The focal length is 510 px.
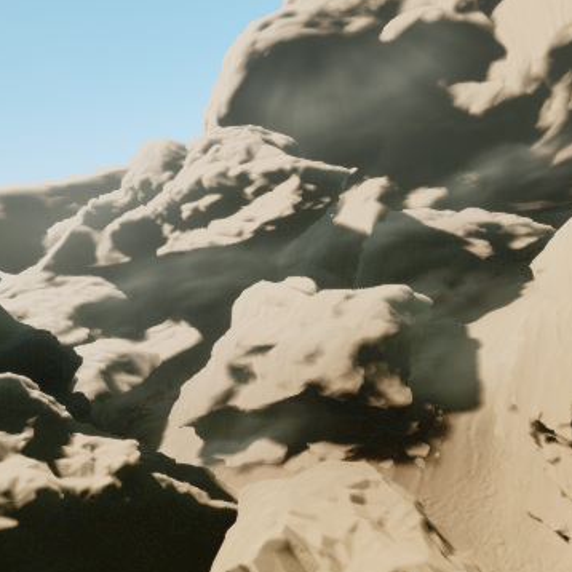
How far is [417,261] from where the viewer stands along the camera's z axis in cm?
5030

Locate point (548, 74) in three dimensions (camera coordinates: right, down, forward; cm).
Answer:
(3808, -3063, 6899)

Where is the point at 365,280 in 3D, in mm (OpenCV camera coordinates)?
(9059, -644, 56294)

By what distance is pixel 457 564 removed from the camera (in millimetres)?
14553

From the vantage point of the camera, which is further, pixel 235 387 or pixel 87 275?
pixel 87 275

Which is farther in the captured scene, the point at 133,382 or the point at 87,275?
the point at 87,275

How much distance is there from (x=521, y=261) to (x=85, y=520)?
44.2 metres

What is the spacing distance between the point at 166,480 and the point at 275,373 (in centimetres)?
1246

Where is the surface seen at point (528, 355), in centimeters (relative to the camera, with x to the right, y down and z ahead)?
(1170, 335, 2335)

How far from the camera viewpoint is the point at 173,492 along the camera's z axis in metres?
18.3

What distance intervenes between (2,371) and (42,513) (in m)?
18.3

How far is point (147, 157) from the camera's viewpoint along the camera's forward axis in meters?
71.1

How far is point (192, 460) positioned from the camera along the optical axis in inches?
1252

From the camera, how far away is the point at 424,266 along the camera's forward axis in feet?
161

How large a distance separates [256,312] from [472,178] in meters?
50.8

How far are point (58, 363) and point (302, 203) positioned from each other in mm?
26089

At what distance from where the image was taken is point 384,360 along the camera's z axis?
97.6ft

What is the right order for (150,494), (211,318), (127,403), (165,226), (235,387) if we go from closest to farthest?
(150,494) → (235,387) → (127,403) → (211,318) → (165,226)

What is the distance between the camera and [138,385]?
45.2m

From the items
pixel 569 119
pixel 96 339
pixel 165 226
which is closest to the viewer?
pixel 96 339

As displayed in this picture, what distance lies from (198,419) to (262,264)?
93.1 ft

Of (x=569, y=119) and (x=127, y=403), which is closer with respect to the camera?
(x=127, y=403)

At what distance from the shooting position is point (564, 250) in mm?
29048
